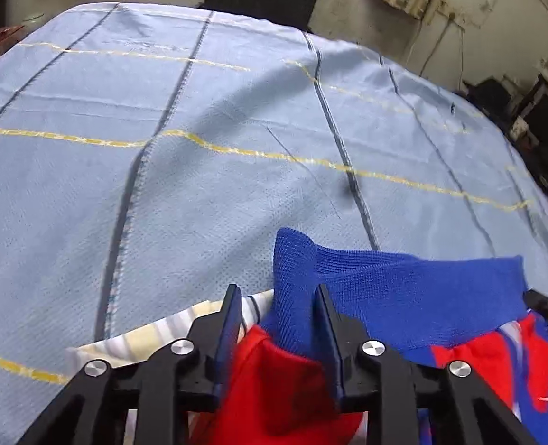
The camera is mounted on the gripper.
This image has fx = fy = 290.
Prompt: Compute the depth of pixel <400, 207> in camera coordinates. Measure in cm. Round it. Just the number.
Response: 23

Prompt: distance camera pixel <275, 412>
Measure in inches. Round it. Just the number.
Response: 3

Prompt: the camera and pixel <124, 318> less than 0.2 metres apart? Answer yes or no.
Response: yes

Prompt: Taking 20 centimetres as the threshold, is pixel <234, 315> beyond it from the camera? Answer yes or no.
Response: no

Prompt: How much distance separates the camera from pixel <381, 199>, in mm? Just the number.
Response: 229

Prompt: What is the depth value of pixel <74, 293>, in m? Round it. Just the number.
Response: 0.12

